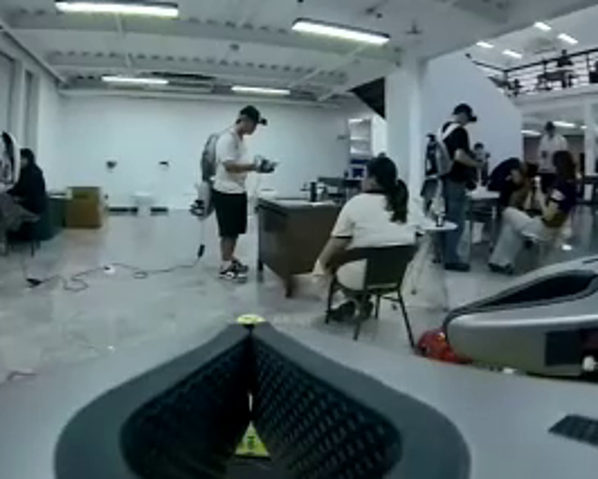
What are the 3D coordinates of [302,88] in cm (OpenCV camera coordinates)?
(9.8, -232.1, 495.2)

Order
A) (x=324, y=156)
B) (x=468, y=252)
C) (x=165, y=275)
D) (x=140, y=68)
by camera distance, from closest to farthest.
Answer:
(x=165, y=275) → (x=468, y=252) → (x=140, y=68) → (x=324, y=156)

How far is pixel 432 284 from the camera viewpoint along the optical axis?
10.433 ft

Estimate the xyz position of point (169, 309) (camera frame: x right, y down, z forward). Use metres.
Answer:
(-0.944, 0.547, 2.464)

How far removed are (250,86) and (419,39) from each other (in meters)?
2.56

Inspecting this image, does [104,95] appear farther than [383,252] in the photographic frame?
Yes

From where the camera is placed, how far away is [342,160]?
17.615ft

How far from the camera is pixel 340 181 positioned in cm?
529.6

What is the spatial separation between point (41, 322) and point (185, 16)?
354.9cm

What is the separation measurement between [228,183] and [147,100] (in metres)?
2.81

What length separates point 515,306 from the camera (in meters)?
0.19

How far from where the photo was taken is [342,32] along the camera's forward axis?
3164mm

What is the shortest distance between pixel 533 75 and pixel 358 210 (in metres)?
4.53

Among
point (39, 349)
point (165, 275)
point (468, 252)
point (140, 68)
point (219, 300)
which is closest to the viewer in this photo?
point (39, 349)

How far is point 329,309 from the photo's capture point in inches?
94.42

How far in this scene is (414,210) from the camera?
1933mm

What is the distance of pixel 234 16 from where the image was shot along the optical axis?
11.084 feet

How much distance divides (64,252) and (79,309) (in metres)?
1.61

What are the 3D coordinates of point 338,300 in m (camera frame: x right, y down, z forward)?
(0.277, 0.429, 2.465)

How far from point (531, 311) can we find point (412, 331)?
231.2cm

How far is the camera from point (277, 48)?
4.17 m

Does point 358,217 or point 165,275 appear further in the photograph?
point 165,275

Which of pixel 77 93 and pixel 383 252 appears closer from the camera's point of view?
pixel 383 252
